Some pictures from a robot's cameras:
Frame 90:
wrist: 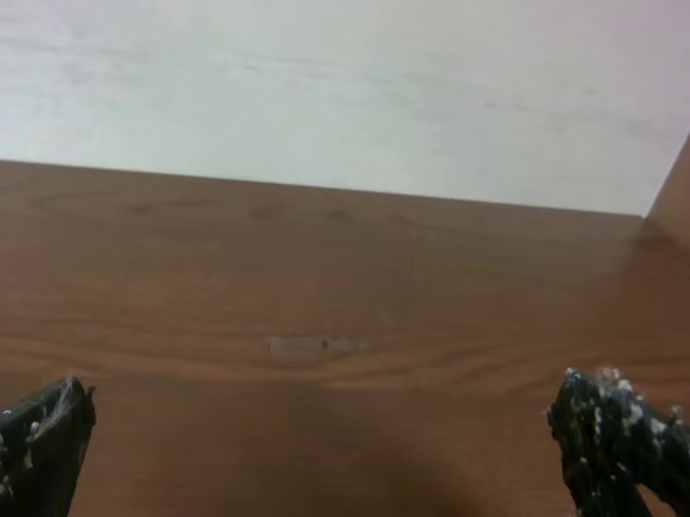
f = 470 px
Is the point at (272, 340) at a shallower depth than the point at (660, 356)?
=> yes
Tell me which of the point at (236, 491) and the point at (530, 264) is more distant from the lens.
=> point at (530, 264)
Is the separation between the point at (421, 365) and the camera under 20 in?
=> yes
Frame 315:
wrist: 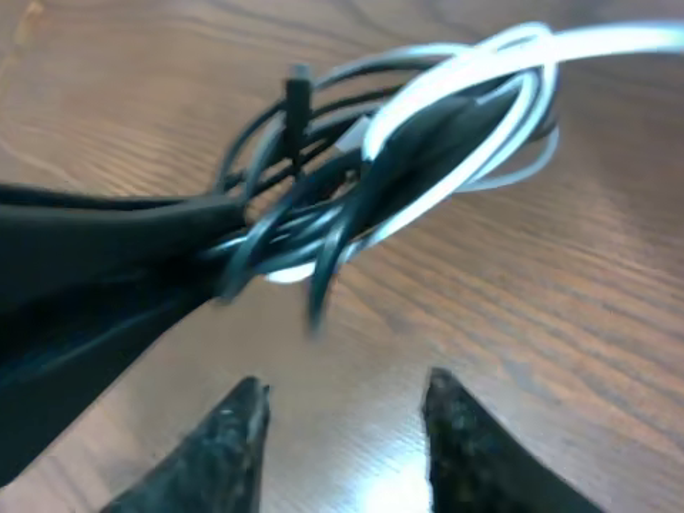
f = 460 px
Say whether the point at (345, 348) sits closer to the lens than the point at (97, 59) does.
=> yes
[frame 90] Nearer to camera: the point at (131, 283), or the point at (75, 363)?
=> point at (75, 363)
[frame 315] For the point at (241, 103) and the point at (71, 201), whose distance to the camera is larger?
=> point at (241, 103)
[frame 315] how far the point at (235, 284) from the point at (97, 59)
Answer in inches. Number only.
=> 22.6
